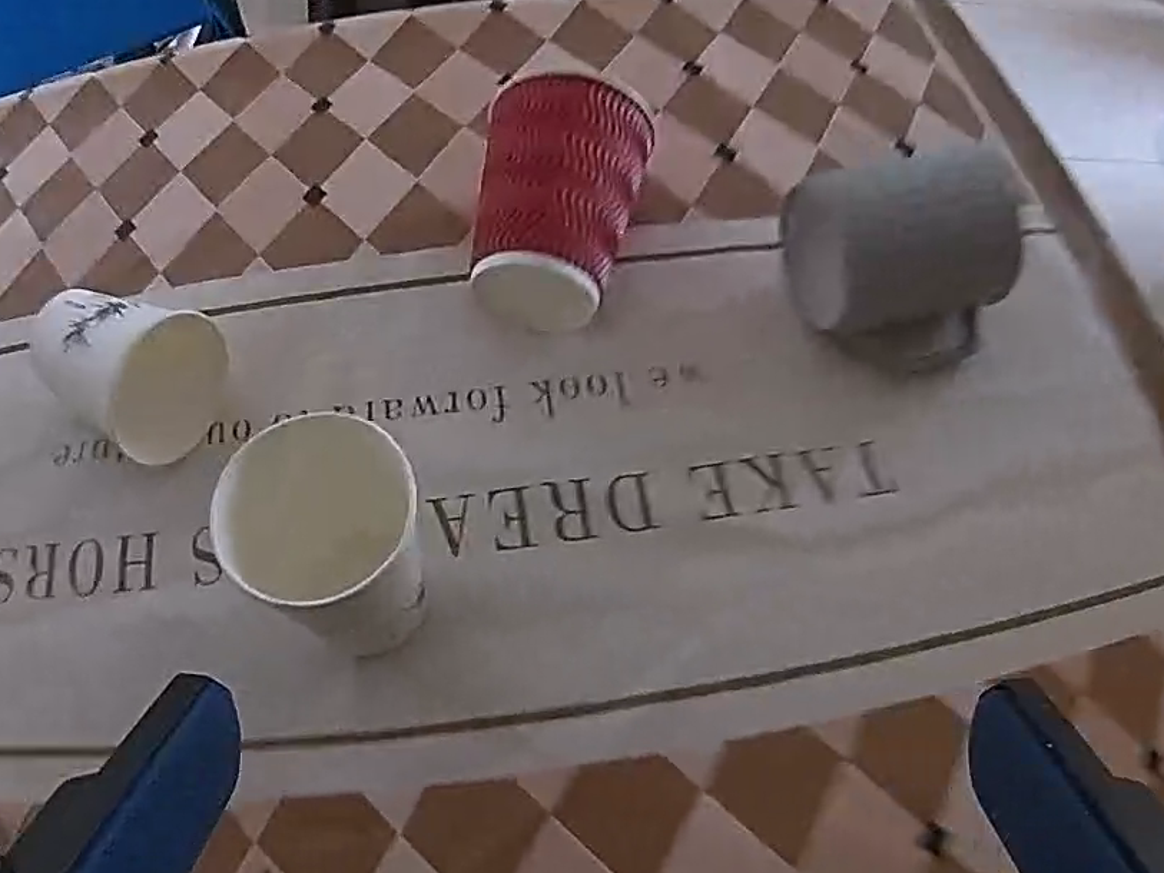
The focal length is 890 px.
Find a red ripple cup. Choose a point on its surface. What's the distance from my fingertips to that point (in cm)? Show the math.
Where the fingertips would meet: at (608, 675), depth ≈ 12.9 cm
Red ripple cup: at (573, 140), depth ≈ 41.5 cm
Forward = object depth − fingertip depth = 41.5 − 12.9 = 28.6 cm
Right of the fingertips ≈ -1.5 cm
Down from the fingertips ≈ -17.9 cm
Straight-line distance = √(forward² + right² + down²) = √(28.6² + (-1.5)² + (-17.9)²) = 33.8 cm
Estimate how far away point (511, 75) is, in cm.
55.5
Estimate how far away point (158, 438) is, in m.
0.383
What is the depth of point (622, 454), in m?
0.417
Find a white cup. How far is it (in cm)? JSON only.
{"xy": [143, 372], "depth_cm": 36.1}
